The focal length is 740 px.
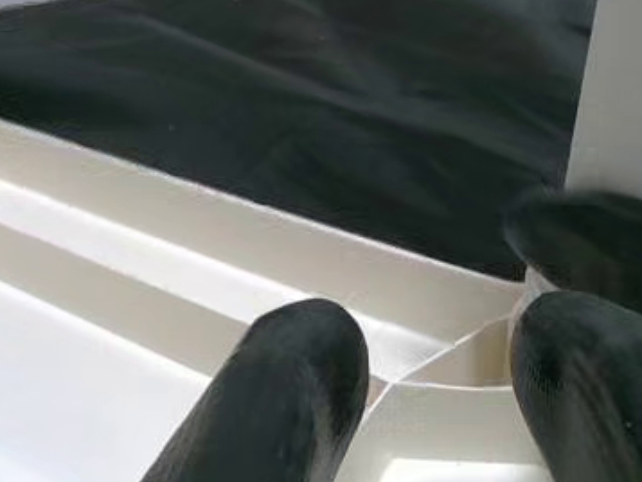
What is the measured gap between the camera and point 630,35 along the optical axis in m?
0.14

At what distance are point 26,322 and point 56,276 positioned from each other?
0.78 inches

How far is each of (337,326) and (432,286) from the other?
0.15m

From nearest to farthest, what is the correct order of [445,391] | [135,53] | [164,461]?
[164,461] < [445,391] < [135,53]

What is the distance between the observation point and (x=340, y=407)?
0.08m

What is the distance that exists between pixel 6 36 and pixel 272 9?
168 mm

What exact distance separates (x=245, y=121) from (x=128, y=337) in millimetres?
164

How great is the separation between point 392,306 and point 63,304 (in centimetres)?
11.6

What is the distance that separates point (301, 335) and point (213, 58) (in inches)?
15.27

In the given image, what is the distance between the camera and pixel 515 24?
1.469 ft

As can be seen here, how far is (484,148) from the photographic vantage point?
0.33 m

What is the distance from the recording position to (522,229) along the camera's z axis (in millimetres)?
163

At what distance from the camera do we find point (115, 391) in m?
0.23

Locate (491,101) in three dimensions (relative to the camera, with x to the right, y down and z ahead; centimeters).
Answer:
(8.7, -7.1, 36.9)

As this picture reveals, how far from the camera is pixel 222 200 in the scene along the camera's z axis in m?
0.28

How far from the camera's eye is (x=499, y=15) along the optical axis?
0.46 meters

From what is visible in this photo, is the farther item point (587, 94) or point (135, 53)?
point (135, 53)

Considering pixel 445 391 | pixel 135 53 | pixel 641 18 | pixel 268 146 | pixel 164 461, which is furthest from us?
pixel 135 53

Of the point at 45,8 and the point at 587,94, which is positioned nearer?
the point at 587,94

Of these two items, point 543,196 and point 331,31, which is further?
point 331,31

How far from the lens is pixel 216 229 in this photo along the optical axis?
11.11 inches

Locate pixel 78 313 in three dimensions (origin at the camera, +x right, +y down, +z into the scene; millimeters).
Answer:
(-84, 26, 259)

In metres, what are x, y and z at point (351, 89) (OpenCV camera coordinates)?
(0.017, -0.082, 0.398)
